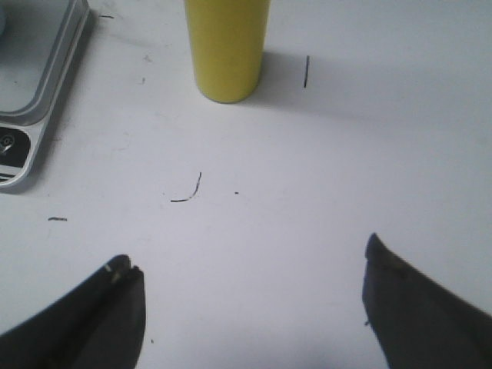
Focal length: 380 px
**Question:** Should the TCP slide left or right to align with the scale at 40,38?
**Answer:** left

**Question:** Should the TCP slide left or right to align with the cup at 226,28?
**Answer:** left

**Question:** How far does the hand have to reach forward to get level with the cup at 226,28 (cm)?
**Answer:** 17.5 cm

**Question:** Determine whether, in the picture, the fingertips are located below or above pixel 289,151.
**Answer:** below

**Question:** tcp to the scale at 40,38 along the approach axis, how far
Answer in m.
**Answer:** 0.251 m

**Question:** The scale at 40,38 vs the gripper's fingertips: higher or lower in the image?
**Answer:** higher

